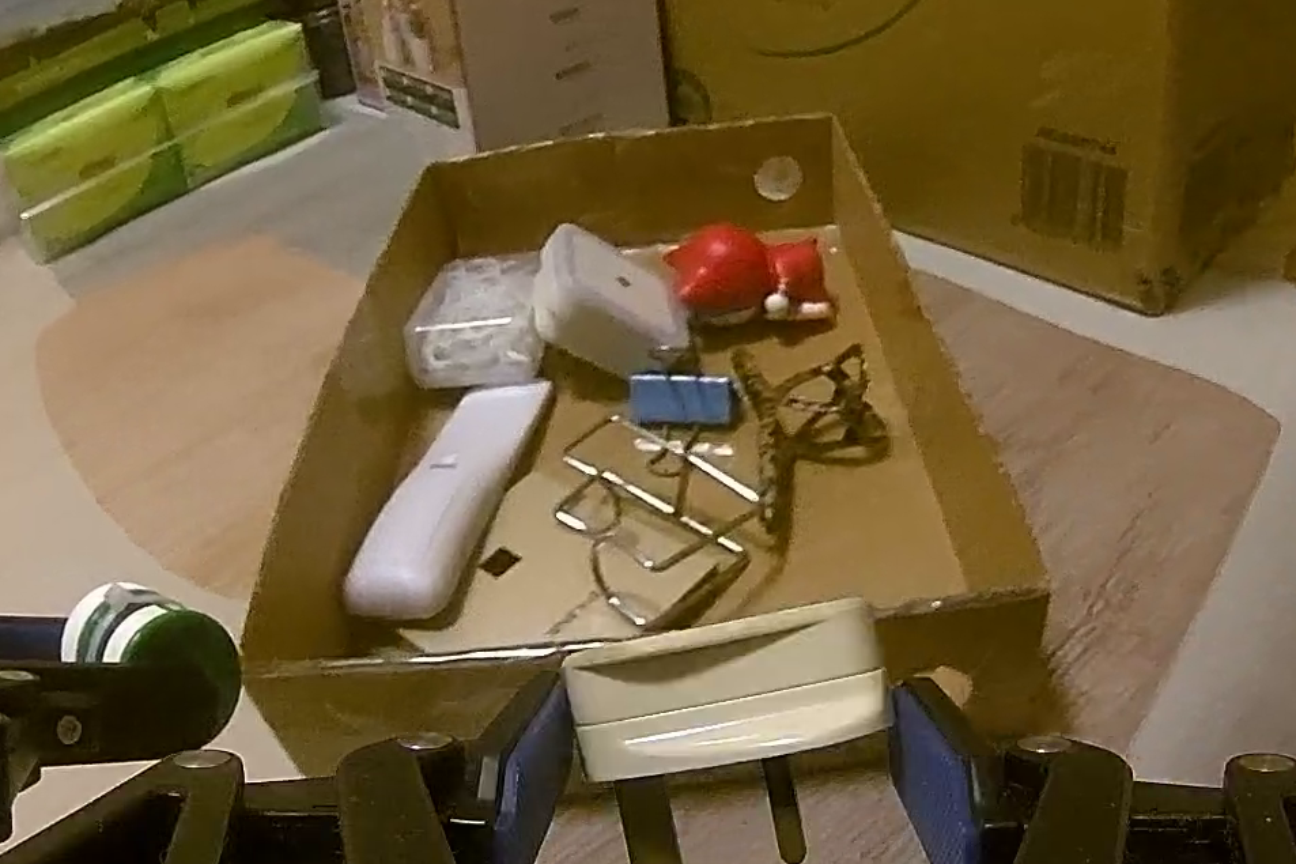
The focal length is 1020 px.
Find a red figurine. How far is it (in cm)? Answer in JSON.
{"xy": [749, 272], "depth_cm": 43.3}
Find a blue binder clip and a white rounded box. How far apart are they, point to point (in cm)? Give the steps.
Blue binder clip: at (686, 397), depth: about 39.6 cm
White rounded box: at (604, 310), depth: about 39.8 cm
Difference in the image plane: about 4.8 cm
Depth difference = 39.8 - 39.6 = 0.2 cm
Straight-line distance = sqrt(difference in the image plane^2 + depth difference^2) = sqrt(4.8^2 + 0.2^2) = 4.8 cm
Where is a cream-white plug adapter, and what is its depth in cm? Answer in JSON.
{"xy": [729, 694], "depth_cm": 12.7}
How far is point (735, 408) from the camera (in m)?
0.40
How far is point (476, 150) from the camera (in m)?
0.52
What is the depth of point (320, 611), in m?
0.29
